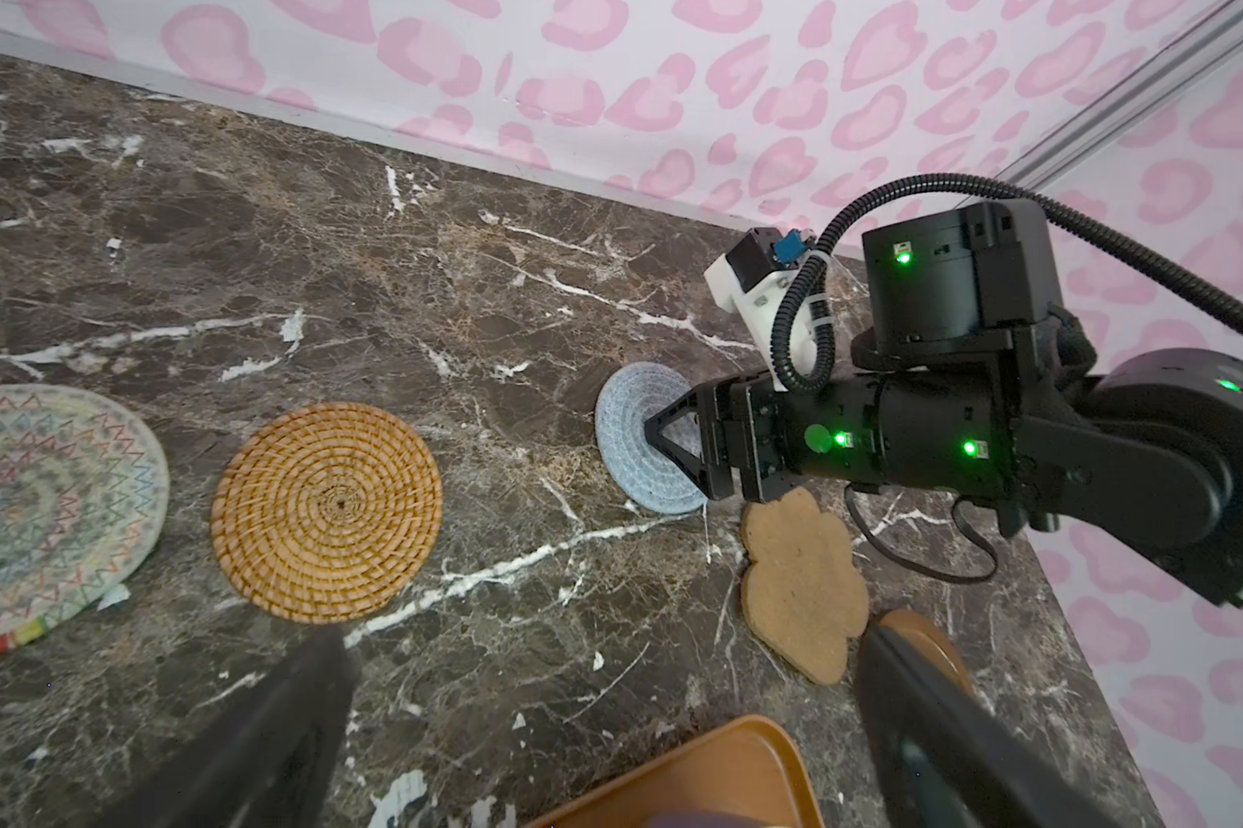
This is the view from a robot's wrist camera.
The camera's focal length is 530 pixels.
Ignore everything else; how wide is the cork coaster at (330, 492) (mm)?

About 105 millimetres, judging by the image.

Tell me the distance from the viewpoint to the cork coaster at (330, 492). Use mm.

About 278 millimetres.

